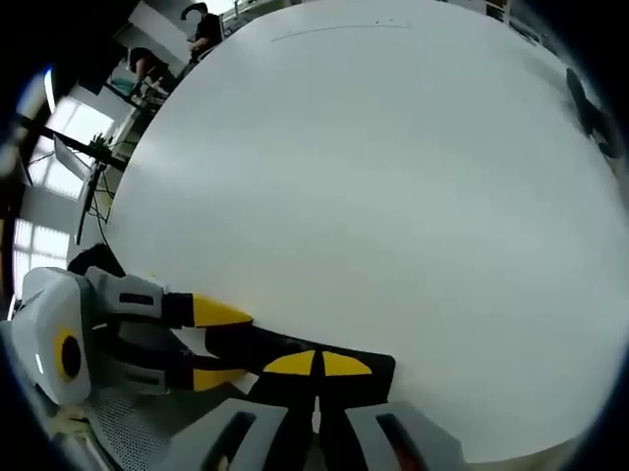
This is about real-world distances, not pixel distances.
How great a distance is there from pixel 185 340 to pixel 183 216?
0.488ft

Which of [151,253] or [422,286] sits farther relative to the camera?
[151,253]

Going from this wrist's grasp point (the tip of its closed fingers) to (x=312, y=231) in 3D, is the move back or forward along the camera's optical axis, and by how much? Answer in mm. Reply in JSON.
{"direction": "forward", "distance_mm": 27}

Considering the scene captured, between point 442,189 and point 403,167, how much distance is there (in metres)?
0.035

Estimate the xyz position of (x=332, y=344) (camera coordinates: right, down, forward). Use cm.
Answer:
(1.2, 6.5, 13.6)

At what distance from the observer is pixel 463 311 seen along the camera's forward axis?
10.9 cm

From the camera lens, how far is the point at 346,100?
16.7 cm

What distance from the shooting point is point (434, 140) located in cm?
13.3

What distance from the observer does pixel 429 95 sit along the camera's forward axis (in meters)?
0.139

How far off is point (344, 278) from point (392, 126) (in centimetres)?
13.6

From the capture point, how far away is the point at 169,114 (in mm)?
352

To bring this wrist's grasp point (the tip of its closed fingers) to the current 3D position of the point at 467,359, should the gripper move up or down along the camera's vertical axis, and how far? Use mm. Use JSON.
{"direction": "down", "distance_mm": 19}

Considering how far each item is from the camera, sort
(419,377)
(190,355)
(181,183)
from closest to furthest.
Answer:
(419,377) → (190,355) → (181,183)

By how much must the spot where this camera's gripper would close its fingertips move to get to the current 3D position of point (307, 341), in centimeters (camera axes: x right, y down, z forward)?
(-1.7, 0.6, 0.6)

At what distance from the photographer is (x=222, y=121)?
232mm

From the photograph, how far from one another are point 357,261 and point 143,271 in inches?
12.41

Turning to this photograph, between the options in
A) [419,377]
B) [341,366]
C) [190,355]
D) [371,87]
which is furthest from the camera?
[371,87]

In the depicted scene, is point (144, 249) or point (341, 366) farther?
point (144, 249)

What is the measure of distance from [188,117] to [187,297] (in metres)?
0.383

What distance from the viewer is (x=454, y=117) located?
12.8 cm

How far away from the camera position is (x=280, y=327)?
151mm

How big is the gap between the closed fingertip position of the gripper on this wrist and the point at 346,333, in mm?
12

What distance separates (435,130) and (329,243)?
137 millimetres

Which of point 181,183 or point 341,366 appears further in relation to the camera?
point 181,183

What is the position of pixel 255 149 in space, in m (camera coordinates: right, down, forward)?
(-0.064, -0.109, 0.193)

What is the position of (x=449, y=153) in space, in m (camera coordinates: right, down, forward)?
(0.107, -0.080, 0.127)

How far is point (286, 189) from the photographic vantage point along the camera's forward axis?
0.555 ft
